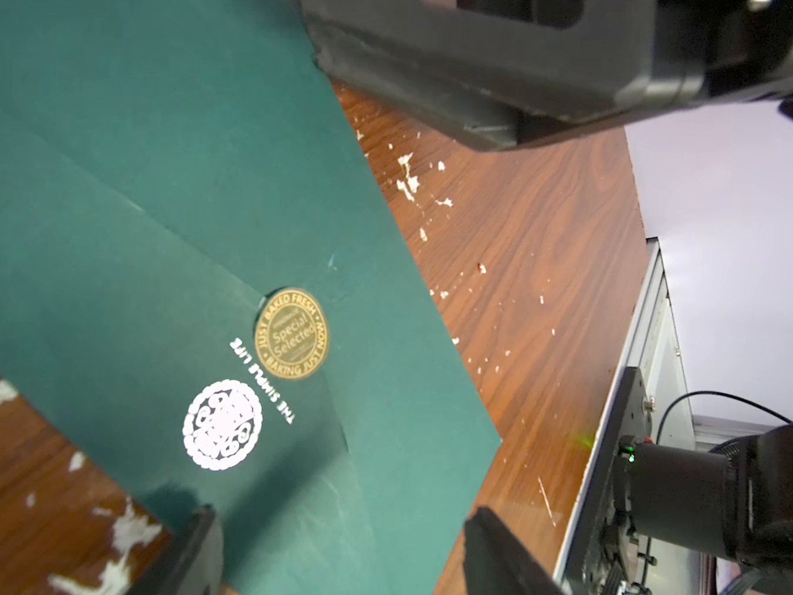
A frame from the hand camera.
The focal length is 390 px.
(1) Moving forward 1 cm along where it's aimed, does the hand stay short of the round gold seal?
Solution: yes
(2) Check whether the green envelope sits less than 20 cm away from the jaw tips.
Solution: yes
(3) does the gripper's pointing line pass within 5 cm of the round gold seal
Solution: yes
